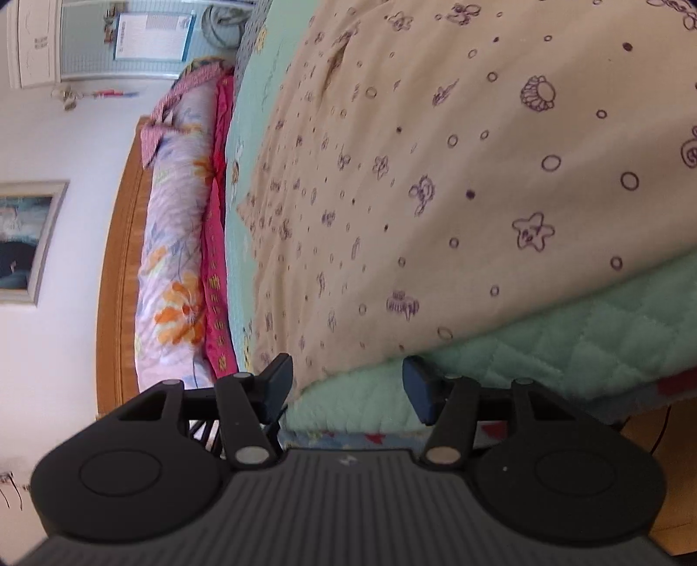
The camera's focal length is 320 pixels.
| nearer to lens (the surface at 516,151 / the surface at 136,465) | surface at 136,465 |
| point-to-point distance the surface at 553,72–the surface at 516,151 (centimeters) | 3 |
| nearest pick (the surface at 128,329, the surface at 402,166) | surface at 402,166 |
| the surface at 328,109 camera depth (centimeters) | 23 |
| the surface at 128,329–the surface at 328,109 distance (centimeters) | 119 |
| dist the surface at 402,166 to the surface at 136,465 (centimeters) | 15 |
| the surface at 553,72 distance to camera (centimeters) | 7 |
